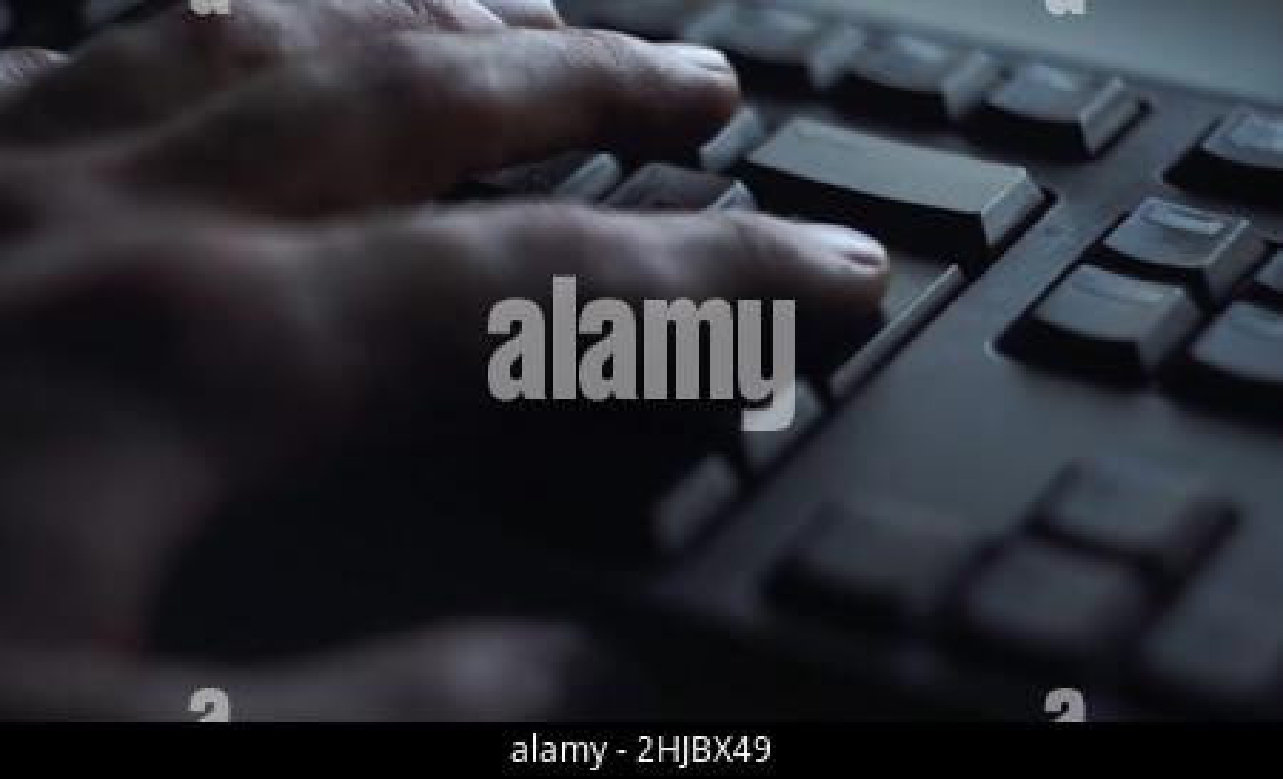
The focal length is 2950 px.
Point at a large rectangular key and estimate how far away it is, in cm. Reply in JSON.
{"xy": [893, 189], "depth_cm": 34.7}
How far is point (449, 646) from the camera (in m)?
0.280
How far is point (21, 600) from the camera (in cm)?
28.6
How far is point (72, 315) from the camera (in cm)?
29.9
